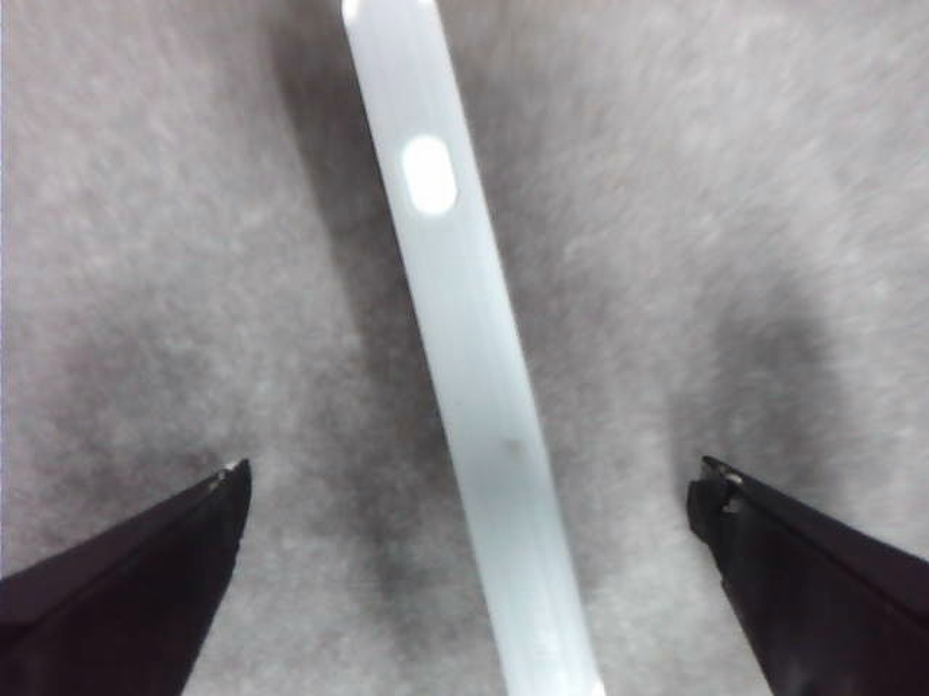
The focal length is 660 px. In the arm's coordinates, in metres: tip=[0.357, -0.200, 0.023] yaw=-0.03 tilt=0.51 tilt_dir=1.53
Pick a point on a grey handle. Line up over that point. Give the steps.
Grey handle: pixel (472, 364)
Where the gripper would land: (475, 482)
Gap right in the picture ≈ -0.001 m
Gap up in the picture ≈ 0.023 m
Picture right, in the arm's axes = (cos(yaw), sin(yaw)) = (cos(-0.03), sin(-0.03)) = (1.000, -0.030)
Picture up, in the arm's axes = (-sin(yaw), cos(yaw)) = (0.030, 1.000)
Move = gap right · picture right + gap up · picture up = -0.001 · (1.000, -0.030) + 0.023 · (0.030, 1.000) = (0.000, 0.023) m
New position = tip + move = (0.357, -0.200) + (0.000, 0.023) = (0.357, -0.177) m
Length of the move = √(0.000² + 0.023²) = 0.023 m
Lined up before the move (within 0.02 m)? 0.023 ≥ 0.02, so no
